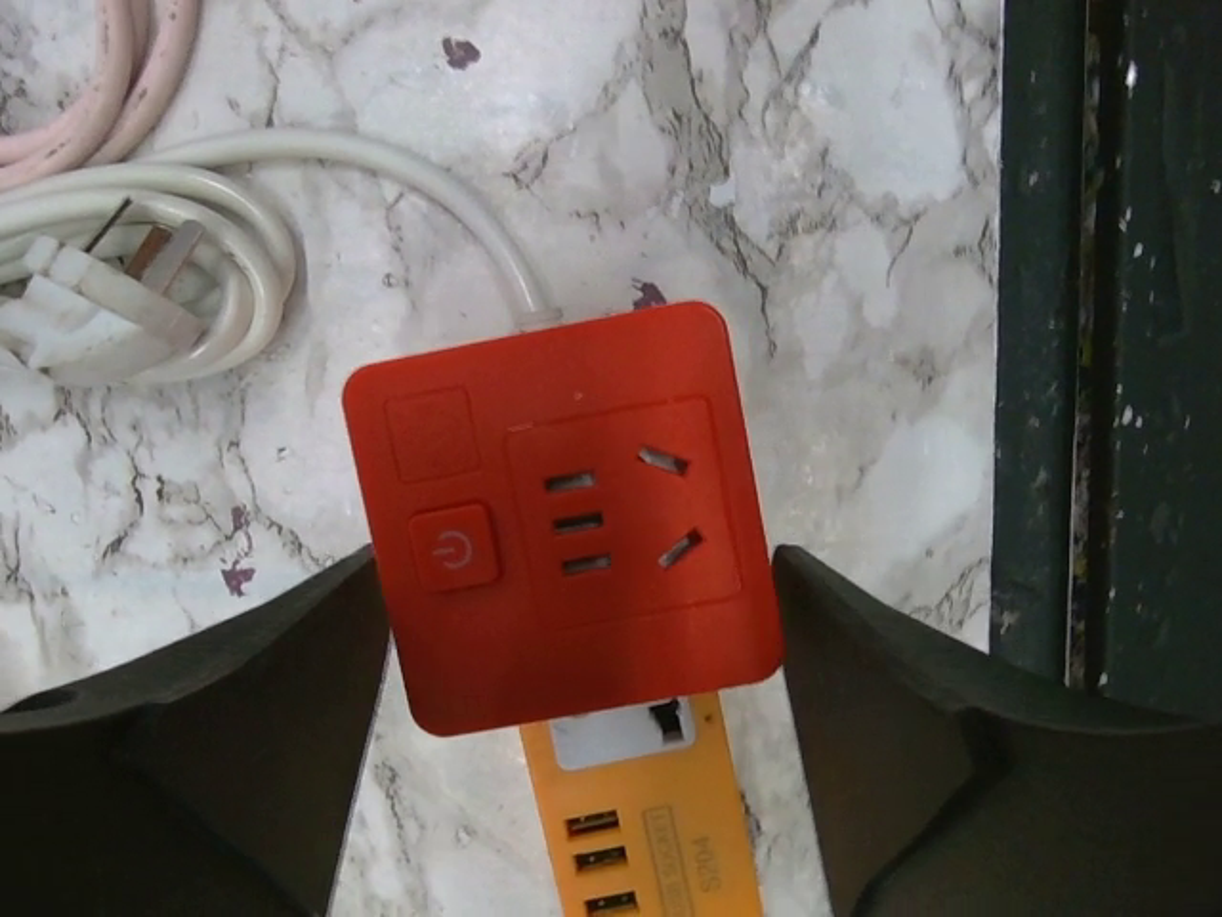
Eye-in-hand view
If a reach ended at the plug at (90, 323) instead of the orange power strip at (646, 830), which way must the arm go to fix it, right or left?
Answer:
right
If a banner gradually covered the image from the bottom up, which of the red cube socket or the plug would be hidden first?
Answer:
the red cube socket
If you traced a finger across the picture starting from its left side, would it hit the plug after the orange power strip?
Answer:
no
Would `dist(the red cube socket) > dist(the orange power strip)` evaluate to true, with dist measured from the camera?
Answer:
no
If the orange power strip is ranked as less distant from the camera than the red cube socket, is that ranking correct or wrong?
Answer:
wrong
